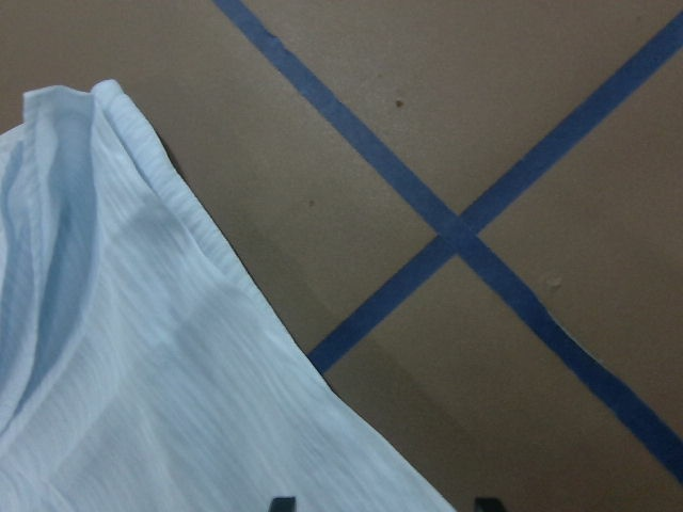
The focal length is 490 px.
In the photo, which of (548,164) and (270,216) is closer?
(548,164)

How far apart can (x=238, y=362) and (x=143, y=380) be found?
0.047m

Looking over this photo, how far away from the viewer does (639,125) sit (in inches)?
7.00

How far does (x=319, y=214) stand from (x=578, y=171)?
10.0 cm

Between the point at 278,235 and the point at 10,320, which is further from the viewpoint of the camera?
the point at 10,320

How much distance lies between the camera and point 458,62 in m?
0.202

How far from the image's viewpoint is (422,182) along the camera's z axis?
0.643 feet

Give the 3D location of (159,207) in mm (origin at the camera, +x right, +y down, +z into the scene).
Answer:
(-81, -21, 218)

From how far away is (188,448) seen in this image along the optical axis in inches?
7.49

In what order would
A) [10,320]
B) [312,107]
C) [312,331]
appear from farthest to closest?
[10,320] → [312,107] → [312,331]

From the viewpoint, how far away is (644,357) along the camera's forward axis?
0.163 metres

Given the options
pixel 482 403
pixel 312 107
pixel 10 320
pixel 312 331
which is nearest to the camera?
pixel 482 403

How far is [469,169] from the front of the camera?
0.192 m

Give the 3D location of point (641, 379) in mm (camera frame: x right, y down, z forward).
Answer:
(98, 41, 162)

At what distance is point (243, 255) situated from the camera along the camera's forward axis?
0.209 metres

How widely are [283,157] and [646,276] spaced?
0.479 ft

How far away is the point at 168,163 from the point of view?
220mm

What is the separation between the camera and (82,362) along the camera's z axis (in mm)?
220

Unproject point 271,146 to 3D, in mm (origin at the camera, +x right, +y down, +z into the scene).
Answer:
(-31, -47, 217)

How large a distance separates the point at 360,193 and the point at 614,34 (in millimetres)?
113

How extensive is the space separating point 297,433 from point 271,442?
1.2 centimetres

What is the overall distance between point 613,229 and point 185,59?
0.666 feet

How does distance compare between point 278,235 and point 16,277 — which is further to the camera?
point 16,277
